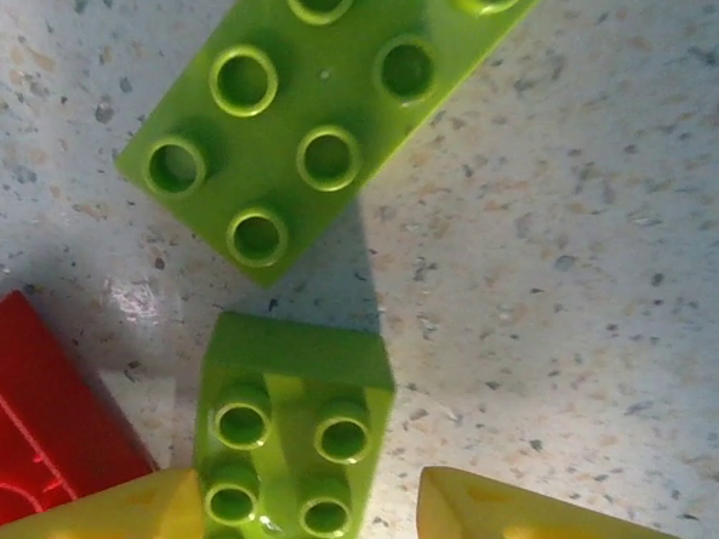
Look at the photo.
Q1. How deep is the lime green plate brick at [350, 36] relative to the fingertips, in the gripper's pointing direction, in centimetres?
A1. 1.7 cm.

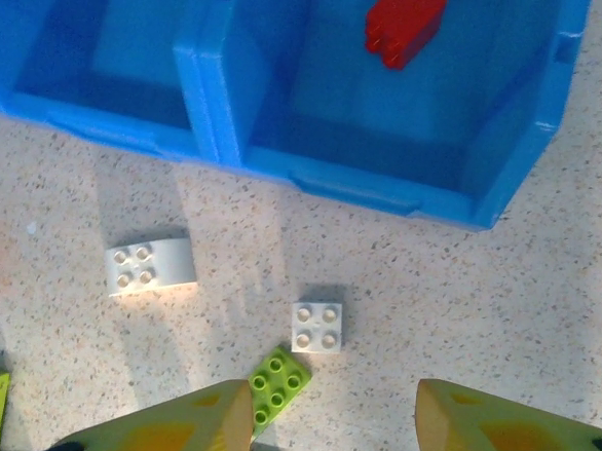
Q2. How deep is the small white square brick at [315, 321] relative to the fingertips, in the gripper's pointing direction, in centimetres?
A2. 14.0 cm.

